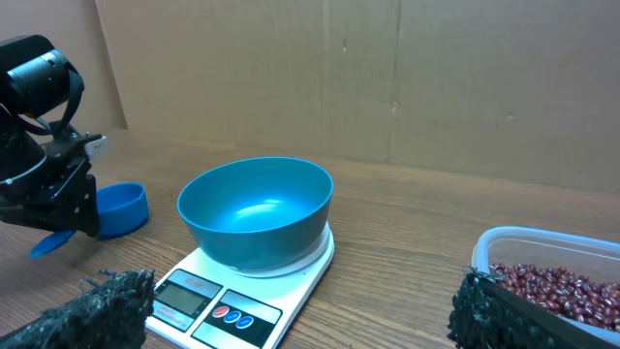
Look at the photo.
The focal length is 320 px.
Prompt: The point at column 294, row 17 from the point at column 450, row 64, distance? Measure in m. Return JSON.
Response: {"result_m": 0.307}

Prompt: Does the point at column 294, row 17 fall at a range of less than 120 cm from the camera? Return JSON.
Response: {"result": true}

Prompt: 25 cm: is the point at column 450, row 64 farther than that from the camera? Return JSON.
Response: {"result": true}

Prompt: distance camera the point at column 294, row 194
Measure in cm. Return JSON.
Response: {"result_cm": 41.0}

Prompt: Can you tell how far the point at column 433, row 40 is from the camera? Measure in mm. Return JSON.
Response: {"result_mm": 526}

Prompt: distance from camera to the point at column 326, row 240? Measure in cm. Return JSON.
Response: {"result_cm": 36.8}

